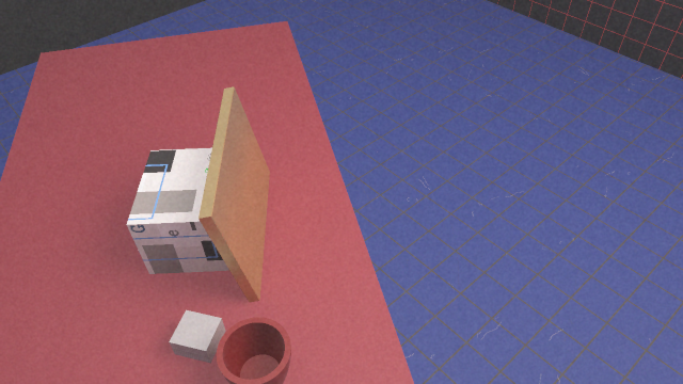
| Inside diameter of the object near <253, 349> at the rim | 43 millimeters |
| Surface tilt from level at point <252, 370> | 0 degrees |
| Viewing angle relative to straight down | 45 degrees |
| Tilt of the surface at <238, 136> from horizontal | 79 degrees |
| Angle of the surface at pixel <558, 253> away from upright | 90 degrees |
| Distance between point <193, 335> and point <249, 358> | 46 millimeters |
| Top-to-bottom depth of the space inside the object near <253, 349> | 35 millimeters |
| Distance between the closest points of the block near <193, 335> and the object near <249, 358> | 19 millimeters |
